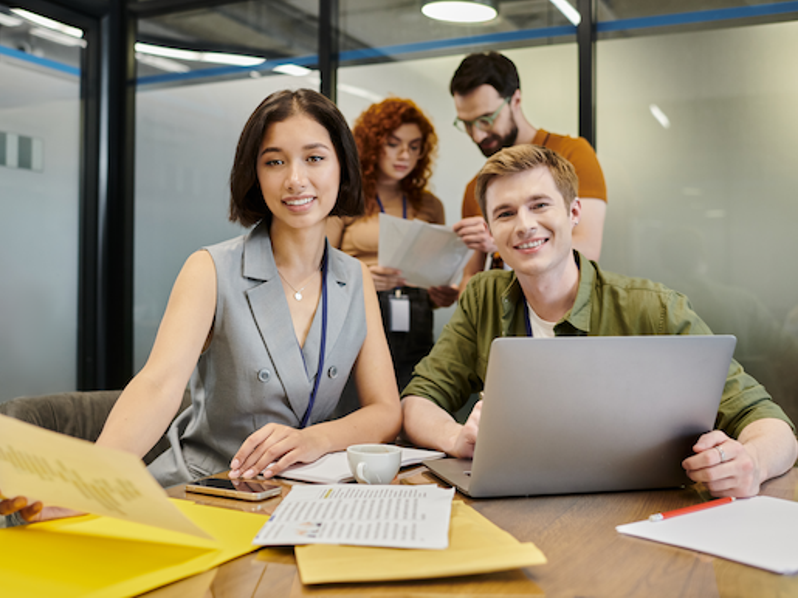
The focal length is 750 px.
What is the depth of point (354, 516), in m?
0.931
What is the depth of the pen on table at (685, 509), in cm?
104.2
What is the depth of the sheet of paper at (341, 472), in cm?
131.1
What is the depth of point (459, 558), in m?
0.799
